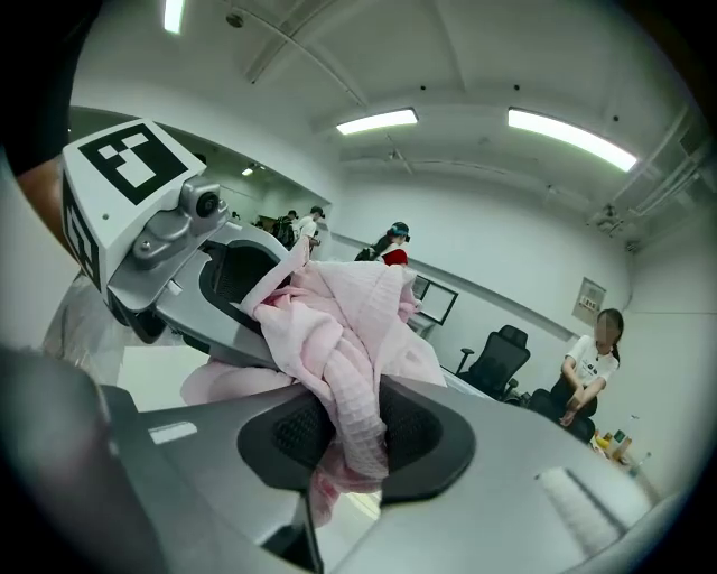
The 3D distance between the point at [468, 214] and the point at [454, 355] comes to 7.2 feet.
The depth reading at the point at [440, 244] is 8.2 feet.
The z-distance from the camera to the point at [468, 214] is 7.2 feet.
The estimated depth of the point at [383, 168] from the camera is 10.0 feet.
